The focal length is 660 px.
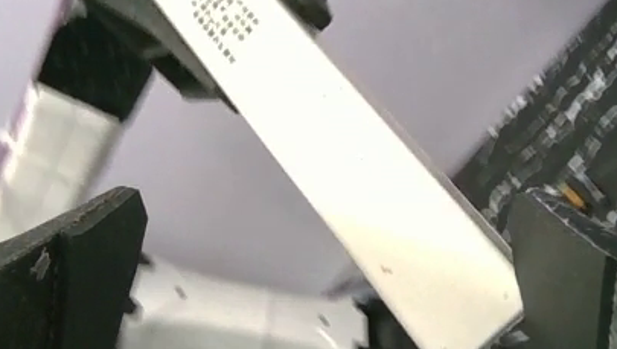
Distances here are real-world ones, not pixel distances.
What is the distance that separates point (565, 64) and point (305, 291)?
469 millimetres

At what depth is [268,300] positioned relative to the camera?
562 millimetres

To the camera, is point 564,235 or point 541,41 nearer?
point 564,235

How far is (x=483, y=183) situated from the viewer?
2.575 feet

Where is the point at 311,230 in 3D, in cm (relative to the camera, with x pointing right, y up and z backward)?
(0.6, -7.5, -90.3)

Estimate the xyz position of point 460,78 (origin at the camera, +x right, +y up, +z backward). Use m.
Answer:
(0.191, 0.120, -0.809)

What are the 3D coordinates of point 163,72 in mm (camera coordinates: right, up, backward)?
(-57, 41, -264)

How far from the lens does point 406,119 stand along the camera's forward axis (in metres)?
0.83

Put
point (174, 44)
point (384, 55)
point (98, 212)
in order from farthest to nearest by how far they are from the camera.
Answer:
point (384, 55) → point (174, 44) → point (98, 212)

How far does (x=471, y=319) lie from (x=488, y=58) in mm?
703

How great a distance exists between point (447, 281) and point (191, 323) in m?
0.41

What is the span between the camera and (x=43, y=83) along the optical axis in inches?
14.37

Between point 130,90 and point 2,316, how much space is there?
0.29 metres

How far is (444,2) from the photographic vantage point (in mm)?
756

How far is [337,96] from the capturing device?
0.16 metres

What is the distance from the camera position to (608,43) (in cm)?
71.2

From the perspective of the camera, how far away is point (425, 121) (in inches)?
32.83

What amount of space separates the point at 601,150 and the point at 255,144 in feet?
1.32

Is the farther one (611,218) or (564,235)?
(611,218)

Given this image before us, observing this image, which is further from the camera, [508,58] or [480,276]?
[508,58]

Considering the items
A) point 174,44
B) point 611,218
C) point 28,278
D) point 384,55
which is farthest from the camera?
point 384,55

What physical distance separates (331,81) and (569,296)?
81mm

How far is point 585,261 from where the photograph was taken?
0.328ft
